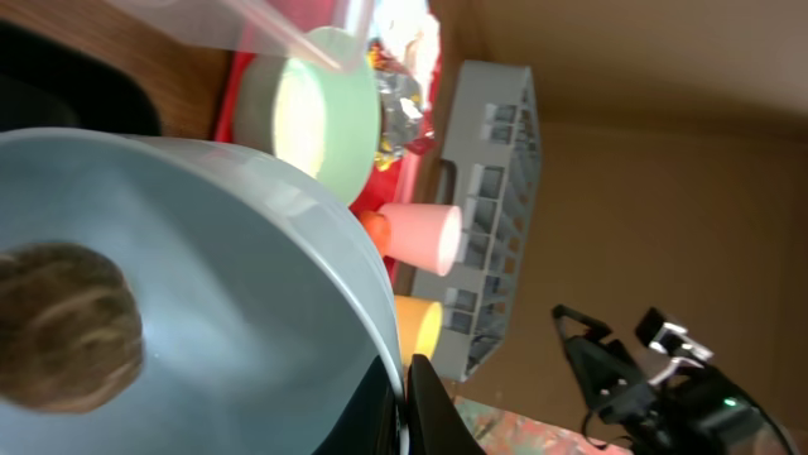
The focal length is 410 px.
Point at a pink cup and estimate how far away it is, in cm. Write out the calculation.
Pixel: (424, 223)
Endpoints: (420, 204), (420, 267)
Size in the image = 267 - 204 = 63 px
Physical size ≈ 6.5 cm
Depth = focal length * physical size / size in the image = 410 * 6.5 / 63 = 42.3 cm
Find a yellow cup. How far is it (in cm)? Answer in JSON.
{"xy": [419, 311], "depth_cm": 41.5}
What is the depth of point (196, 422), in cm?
13.4
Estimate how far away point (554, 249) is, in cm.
102.5
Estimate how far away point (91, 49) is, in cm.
17.5
